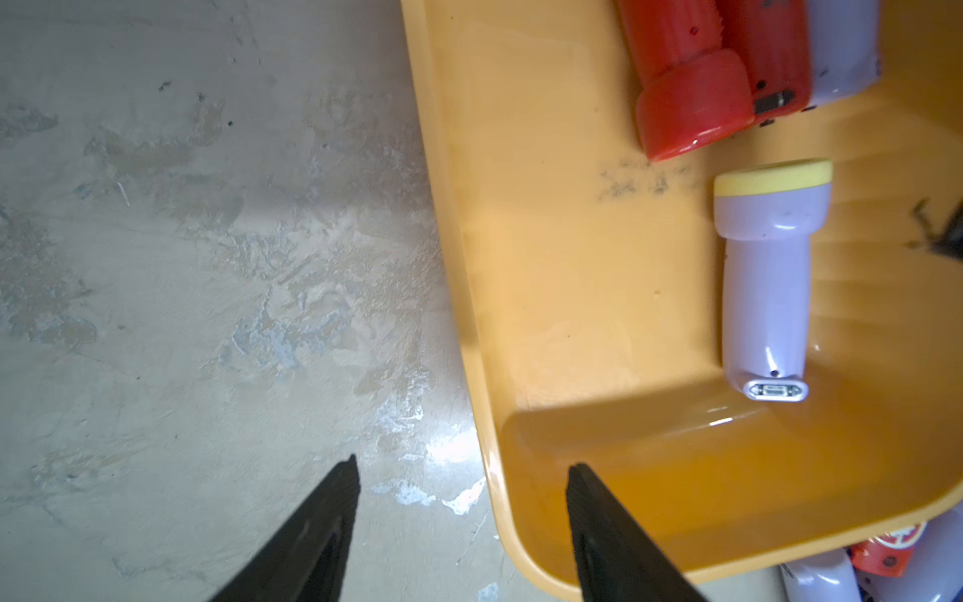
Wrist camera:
(1) The yellow tray @ (580,243) — how much sideways and how much up or down to line up?
Solution: Right: 6.6 cm, up: 2.3 cm.
(2) how much further does the gripper need to advance to be level with the yellow tray @ (580,243)
Solution: 12.6 cm.
